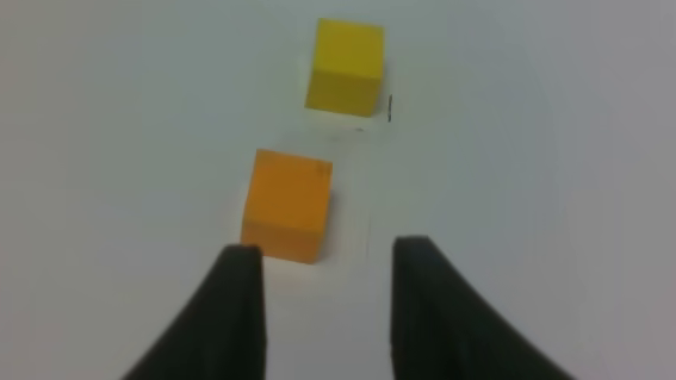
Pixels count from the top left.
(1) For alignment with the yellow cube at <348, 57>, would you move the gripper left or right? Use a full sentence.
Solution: The lateral correction needed for the yellow cube at <348, 57> is to the right.
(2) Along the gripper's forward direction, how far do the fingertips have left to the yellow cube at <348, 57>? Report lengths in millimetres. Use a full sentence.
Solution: In the pointing direction, the distance still to close between the jaws and the yellow cube at <348, 57> is 290 mm.
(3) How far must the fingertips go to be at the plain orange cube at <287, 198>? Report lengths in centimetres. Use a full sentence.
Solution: The plain orange cube at <287, 198> lies roughly 23.6 cm from the fingertips.
